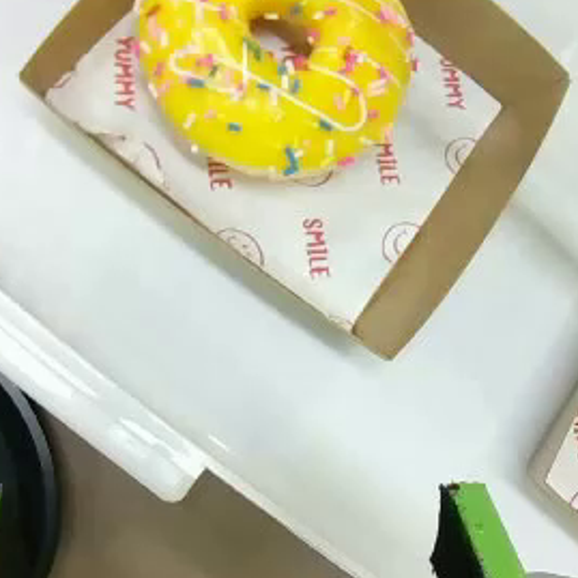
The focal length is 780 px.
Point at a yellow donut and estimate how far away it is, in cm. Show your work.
Pixel: (273, 114)
Opposite edges: (140, 45), (409, 45)
Apparent size = 409 - 140 = 269 px
Real size ~ 8.8 cm
Distance from the camera = focal length * real size / apparent size = 780 * 8.8 / 269 = 25.5 cm
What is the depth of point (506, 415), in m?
0.269
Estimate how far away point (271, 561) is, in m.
0.248
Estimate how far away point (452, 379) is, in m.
0.267
